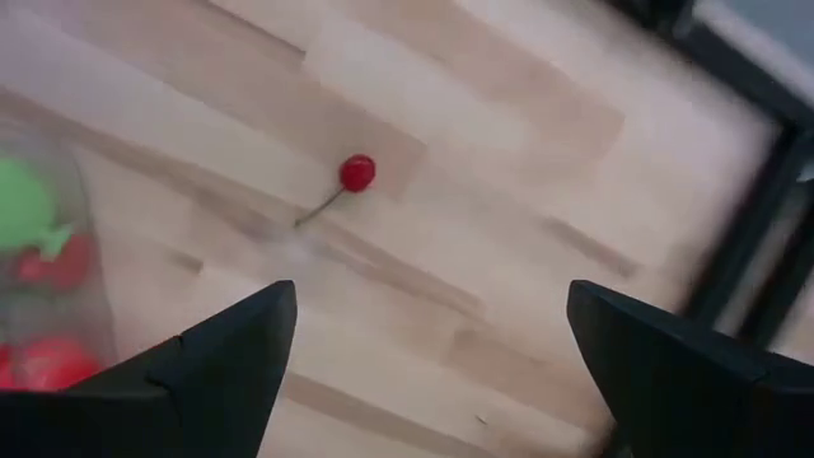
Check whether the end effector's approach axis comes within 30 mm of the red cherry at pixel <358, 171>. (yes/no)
No
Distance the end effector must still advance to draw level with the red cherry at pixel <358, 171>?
About 15.3 cm
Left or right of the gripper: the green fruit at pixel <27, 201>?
Left
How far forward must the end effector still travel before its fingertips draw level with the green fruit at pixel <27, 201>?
About 11.0 cm
